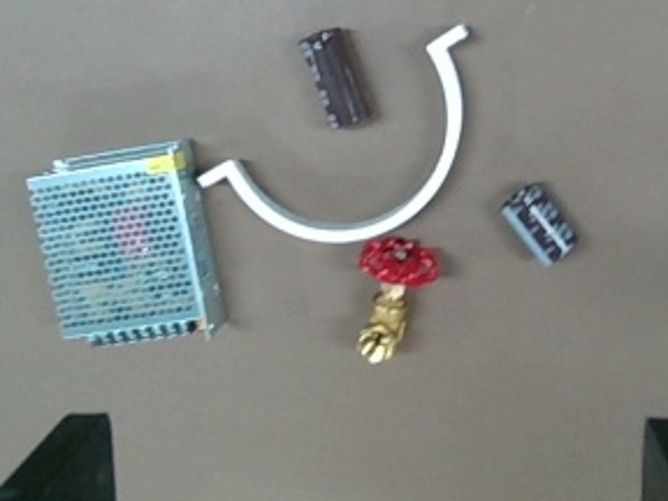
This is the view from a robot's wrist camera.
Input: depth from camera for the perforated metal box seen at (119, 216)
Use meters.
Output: 0.574 meters
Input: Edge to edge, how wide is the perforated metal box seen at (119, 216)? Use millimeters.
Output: 105 millimeters
